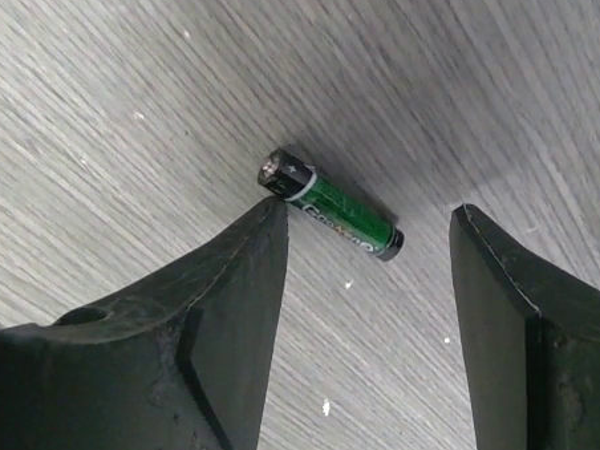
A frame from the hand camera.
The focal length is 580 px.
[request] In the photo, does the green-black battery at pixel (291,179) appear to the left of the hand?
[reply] yes
